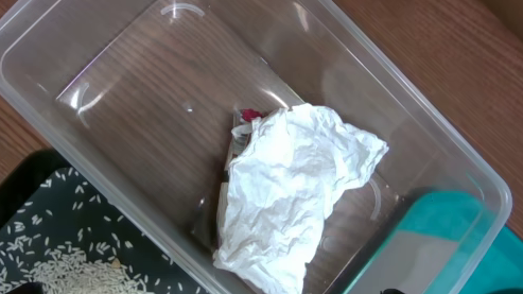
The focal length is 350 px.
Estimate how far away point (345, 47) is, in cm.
23.8
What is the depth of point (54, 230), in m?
0.282
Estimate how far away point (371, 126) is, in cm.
28.6
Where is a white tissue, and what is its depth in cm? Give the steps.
Position in the image: (309, 158)
Edges: (228, 171), (324, 222)
Size in the image = √((324 - 228)² + (222 - 171)²) = 109 px
Real size ≈ 8.0 cm
Distance from the camera = focal length × real size / size in the image = 350 × 8.0 / 109 = 25.7 cm
